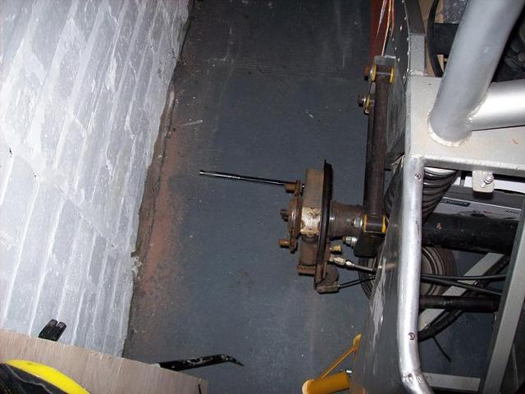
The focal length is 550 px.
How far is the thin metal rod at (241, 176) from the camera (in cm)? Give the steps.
Edge pixels: (199, 172), (294, 184)
Actual size ≈ 24.9 cm
Apparent size = √((294 − 199)² + (184 − 172)²) = 96 px
Distance = focal length × actual size ÷ apparent size = 550 × 24.9 ÷ 96 = 142.7 cm
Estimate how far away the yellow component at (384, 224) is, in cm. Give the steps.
Edge pixels: (385, 215), (384, 234)
Actual size ≈ 3.4 cm
Apparent size = √((385 − 384)² + (234 − 215)²) = 19 px
Distance = focal length × actual size ÷ apparent size = 550 × 3.4 ÷ 19 = 98.4 cm
